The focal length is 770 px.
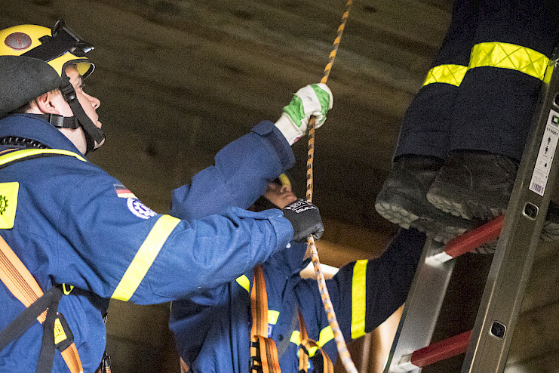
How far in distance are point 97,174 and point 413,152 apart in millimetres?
931

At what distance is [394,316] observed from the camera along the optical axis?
164 inches

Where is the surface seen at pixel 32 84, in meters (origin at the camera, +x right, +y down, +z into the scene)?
(-0.76, -0.31, 2.40)

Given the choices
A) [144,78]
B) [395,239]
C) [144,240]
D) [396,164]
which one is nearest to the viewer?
[144,240]

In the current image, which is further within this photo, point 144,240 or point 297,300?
point 297,300

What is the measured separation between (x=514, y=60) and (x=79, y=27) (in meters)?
1.94

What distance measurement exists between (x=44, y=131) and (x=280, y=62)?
136cm

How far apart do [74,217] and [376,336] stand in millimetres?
2594

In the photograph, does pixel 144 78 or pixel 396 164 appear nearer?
pixel 396 164

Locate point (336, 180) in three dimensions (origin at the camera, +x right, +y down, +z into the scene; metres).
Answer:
(0.30, -0.03, 4.09)

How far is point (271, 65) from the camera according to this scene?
134 inches

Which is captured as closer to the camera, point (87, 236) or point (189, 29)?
point (87, 236)

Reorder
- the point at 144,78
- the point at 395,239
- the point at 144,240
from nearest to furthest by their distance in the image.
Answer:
the point at 144,240
the point at 395,239
the point at 144,78

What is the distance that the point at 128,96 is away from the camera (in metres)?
3.81

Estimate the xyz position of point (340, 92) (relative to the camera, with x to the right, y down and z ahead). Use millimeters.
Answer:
(277, -425, 3486)

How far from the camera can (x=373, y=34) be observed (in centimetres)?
308

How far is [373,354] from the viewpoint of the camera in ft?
13.7

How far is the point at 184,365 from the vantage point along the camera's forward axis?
9.76 ft

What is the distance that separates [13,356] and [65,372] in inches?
5.4

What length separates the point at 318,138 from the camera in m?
3.90

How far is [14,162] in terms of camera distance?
208cm

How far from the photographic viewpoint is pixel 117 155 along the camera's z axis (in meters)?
4.06

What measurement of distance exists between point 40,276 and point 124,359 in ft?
6.84
